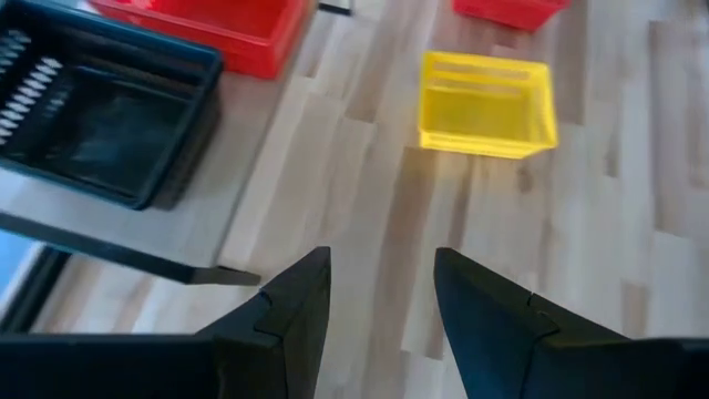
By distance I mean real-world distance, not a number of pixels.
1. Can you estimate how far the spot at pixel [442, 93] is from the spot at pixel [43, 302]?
50.7 cm
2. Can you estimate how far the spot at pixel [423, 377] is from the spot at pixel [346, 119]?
30.7 cm
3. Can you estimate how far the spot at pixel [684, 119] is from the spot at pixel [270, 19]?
54.5 cm
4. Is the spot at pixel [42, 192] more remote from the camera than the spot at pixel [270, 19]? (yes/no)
No
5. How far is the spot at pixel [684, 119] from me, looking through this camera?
47.9 cm
